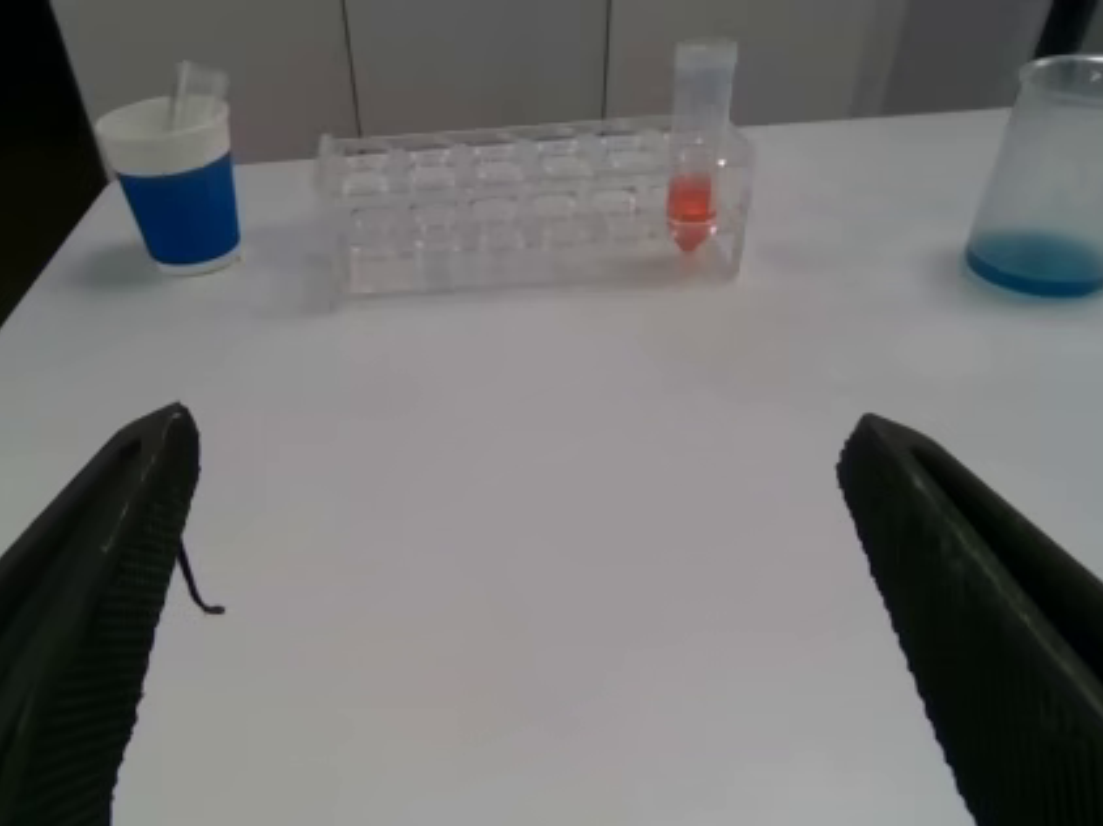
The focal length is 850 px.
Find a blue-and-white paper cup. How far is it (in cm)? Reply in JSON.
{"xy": [173, 165], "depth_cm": 48.6}
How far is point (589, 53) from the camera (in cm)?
132.1
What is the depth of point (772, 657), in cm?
28.9
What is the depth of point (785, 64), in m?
1.14
